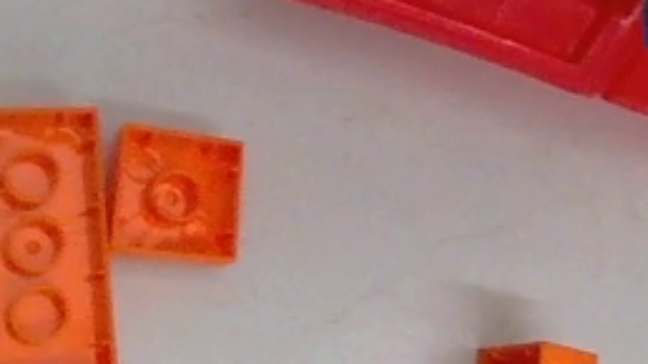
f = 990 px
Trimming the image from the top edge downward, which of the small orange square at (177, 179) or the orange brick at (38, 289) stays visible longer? the orange brick
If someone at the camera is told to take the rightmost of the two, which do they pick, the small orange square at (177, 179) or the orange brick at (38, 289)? the small orange square
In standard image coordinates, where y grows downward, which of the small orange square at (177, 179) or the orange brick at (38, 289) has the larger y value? the orange brick
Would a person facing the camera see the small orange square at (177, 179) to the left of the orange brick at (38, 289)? yes
